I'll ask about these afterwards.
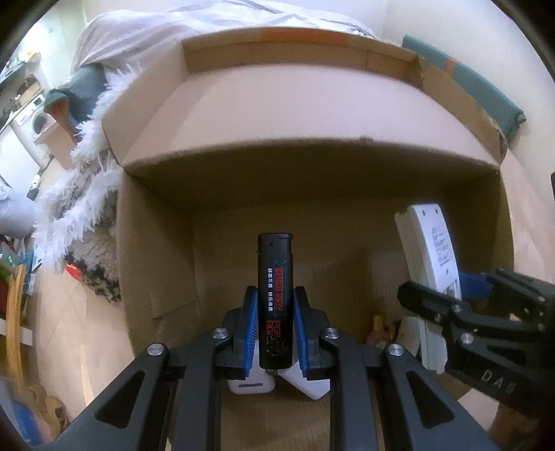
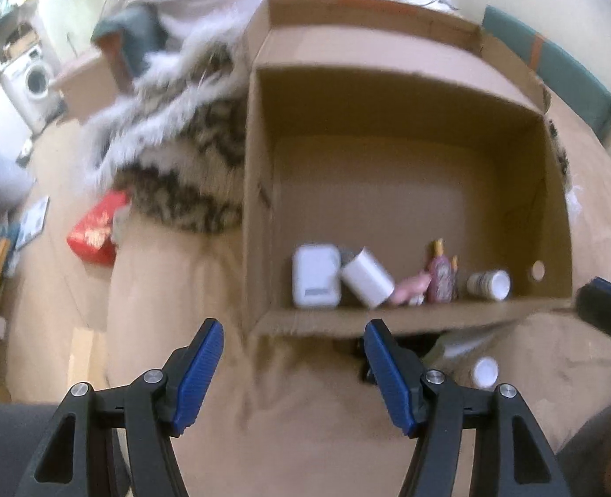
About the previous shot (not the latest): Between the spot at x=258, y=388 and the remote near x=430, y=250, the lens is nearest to the remote near x=430, y=250.
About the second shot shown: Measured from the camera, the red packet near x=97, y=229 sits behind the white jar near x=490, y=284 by 0.505 metres.
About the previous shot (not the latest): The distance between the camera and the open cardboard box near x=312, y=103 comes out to 0.109 metres.
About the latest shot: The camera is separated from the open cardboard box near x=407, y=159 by 0.262 metres.
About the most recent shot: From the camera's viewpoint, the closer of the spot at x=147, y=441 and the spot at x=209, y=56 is the spot at x=147, y=441.
